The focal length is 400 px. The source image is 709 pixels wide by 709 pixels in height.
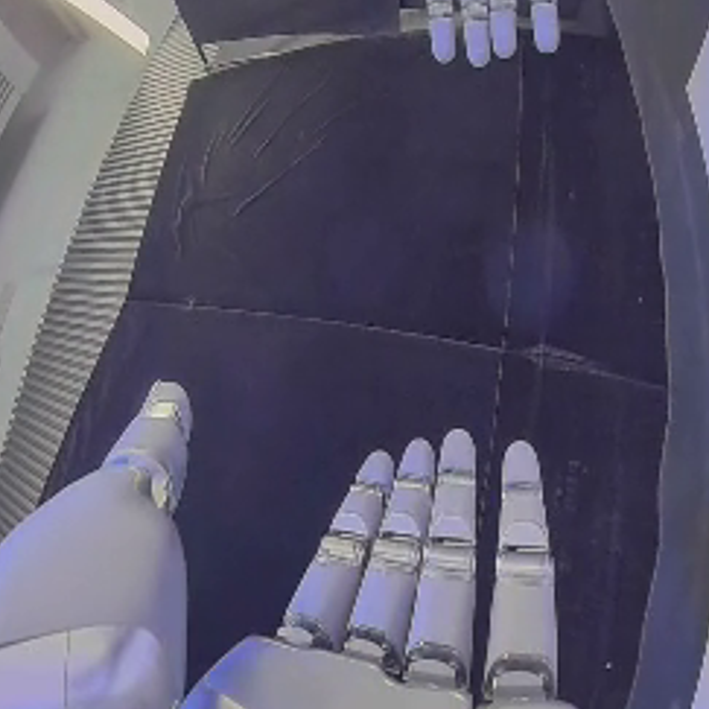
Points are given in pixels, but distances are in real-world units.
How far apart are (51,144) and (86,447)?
1449 millimetres

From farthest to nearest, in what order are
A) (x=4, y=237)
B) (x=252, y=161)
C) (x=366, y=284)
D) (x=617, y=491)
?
(x=4, y=237), (x=252, y=161), (x=366, y=284), (x=617, y=491)

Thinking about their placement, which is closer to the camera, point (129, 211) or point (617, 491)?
point (617, 491)

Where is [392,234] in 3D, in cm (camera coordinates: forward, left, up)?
(90.8, -8.9, 21.7)

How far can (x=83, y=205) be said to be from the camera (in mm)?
1352

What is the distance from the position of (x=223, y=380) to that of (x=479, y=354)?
0.557 metres

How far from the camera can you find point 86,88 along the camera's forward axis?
161.2cm

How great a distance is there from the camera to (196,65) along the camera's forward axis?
4.870 feet

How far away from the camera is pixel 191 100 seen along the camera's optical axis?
131.9 cm

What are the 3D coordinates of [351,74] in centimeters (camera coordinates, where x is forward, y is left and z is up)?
(112.0, -1.7, 67.4)

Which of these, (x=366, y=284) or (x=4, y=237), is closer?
(x=366, y=284)

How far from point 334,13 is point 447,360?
999mm

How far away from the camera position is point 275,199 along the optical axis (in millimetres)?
1034

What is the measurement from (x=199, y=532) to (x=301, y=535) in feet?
0.764

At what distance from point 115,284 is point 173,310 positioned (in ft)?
1.088

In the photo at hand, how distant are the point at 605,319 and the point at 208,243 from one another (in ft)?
3.208

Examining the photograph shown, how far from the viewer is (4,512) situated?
929 millimetres

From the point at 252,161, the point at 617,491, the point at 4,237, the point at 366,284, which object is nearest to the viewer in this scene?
the point at 617,491

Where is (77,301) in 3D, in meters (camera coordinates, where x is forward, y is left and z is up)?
(1.159, 0.946, 0.174)

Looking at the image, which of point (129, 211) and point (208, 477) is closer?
point (208, 477)

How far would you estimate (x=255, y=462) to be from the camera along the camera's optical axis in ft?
2.595

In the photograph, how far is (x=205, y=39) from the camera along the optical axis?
1310 mm

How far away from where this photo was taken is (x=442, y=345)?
0.799 meters
